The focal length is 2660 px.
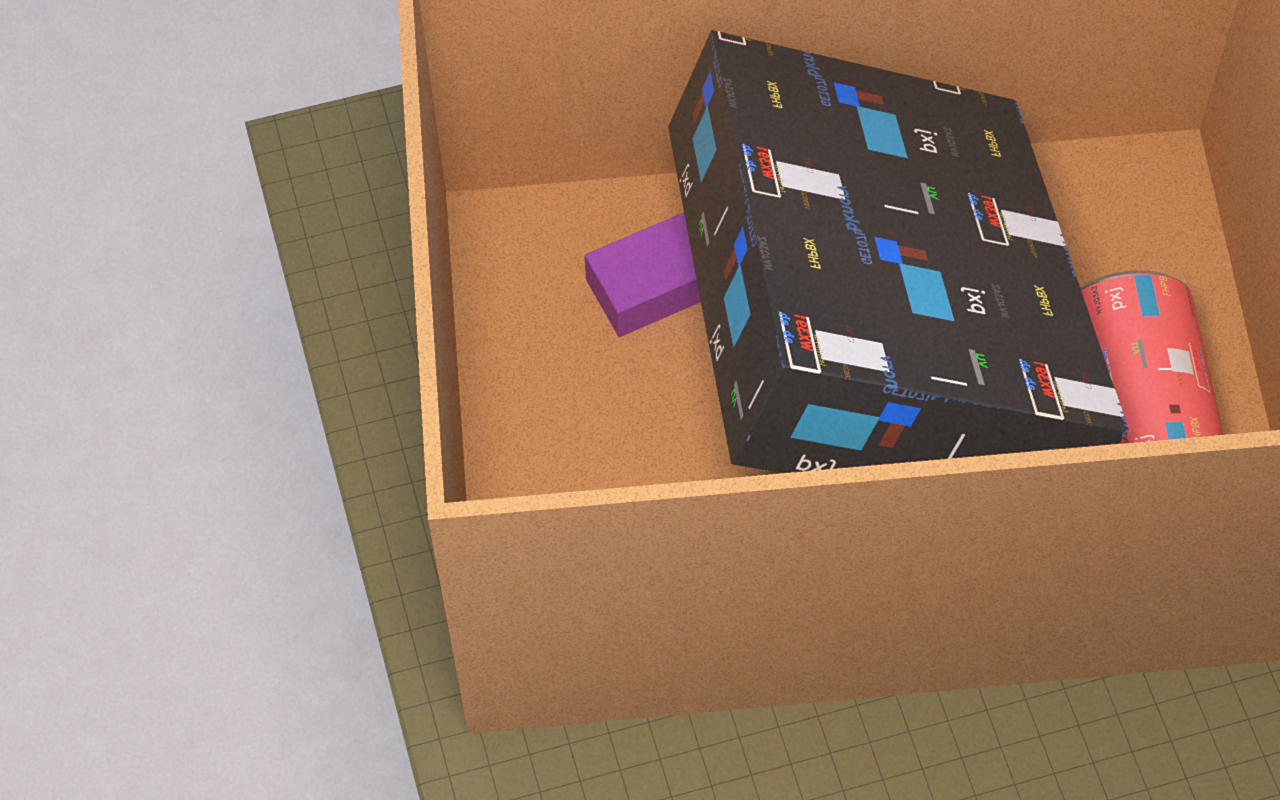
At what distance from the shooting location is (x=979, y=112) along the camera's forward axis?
1.26m

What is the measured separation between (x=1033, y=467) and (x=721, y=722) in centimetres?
24.9

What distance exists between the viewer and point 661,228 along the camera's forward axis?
1309 mm

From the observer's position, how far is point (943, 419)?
3.600ft

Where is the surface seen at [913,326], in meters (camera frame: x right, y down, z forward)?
(0.115, -0.031, 1.115)

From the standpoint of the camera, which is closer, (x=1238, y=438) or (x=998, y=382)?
(x=1238, y=438)

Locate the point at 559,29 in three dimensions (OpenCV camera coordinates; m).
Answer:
(-0.038, -0.173, 1.241)

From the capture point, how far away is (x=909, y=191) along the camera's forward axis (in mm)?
1188

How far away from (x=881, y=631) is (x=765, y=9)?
30.0cm

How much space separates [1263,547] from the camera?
1113 millimetres

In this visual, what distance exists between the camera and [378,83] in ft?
7.74

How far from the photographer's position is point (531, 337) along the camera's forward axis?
130.9 cm

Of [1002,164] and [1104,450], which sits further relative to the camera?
[1002,164]

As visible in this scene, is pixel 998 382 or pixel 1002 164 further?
pixel 1002 164

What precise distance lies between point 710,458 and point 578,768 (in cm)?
16.8

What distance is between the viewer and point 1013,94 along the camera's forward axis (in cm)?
132.1

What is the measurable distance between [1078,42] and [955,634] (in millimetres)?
312
